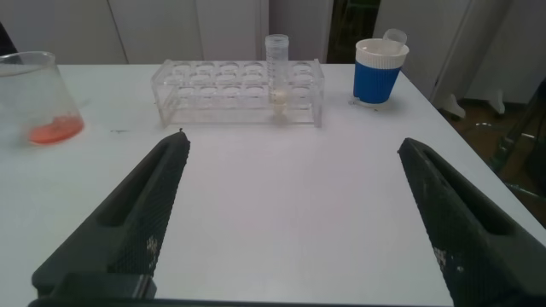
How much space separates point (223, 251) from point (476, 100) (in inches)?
85.32

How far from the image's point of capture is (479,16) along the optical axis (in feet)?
4.476

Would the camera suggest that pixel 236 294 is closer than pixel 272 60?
Yes

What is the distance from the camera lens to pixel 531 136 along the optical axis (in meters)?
1.466

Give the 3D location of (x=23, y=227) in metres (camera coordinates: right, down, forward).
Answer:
(-0.249, 0.071, 0.276)

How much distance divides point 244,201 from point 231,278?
86mm

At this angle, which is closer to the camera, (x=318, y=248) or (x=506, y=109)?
(x=318, y=248)

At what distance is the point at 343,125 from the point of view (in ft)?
1.362

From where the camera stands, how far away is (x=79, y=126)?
0.406m

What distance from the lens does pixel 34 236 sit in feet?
0.876

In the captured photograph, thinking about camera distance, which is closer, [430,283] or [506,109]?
[430,283]

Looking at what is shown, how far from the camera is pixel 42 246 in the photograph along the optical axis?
0.849 feet

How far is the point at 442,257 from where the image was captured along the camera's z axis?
0.294ft

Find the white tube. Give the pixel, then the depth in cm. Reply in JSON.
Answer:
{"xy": [277, 72], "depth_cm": 37.7}

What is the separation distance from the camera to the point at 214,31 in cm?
121.6

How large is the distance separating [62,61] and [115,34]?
26.4 centimetres

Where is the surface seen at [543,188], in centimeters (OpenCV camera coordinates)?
(118.9, 14.0, 119.9)

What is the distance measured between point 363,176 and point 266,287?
0.573 ft
